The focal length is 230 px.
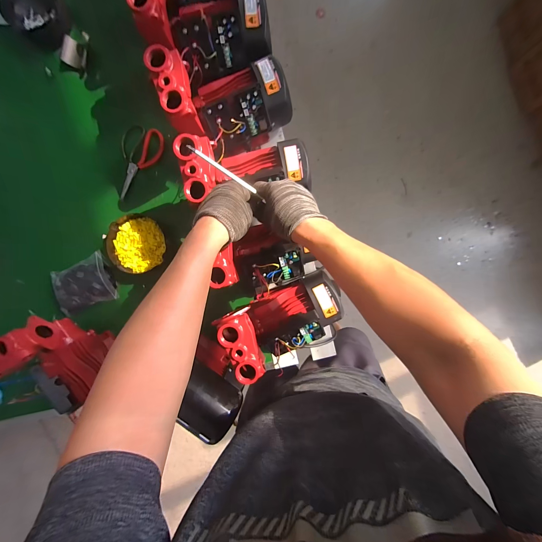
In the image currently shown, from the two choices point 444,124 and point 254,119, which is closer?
point 254,119

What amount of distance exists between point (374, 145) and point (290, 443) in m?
1.397

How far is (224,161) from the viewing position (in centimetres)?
48.0

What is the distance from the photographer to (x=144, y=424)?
0.232 m

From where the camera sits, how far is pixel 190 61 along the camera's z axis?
0.473m

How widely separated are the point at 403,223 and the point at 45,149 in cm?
151.1

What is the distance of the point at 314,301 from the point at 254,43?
0.534 metres

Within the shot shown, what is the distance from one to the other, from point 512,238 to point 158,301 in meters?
1.788

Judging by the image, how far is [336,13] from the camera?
1.171 meters

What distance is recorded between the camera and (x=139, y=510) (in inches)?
7.44

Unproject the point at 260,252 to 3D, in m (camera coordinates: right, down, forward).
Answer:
(-0.023, -0.037, 0.482)

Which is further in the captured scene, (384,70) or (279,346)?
(384,70)

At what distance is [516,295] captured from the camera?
3.988ft

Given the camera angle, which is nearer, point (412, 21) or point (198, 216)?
point (198, 216)

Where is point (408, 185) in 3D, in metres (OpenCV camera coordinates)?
(0.746, -0.464, 1.262)

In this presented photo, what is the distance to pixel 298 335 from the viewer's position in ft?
1.605

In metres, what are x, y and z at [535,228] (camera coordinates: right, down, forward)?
(1.527, -0.242, 1.339)

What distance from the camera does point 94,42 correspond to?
571mm

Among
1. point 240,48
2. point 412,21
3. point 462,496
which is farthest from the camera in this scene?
point 412,21

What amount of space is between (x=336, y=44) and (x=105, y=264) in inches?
60.50

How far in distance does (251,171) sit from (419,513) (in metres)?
0.505

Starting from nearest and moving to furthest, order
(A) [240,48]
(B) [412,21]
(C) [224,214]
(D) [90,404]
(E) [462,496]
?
(E) [462,496], (D) [90,404], (C) [224,214], (A) [240,48], (B) [412,21]

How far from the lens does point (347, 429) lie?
29.2 cm
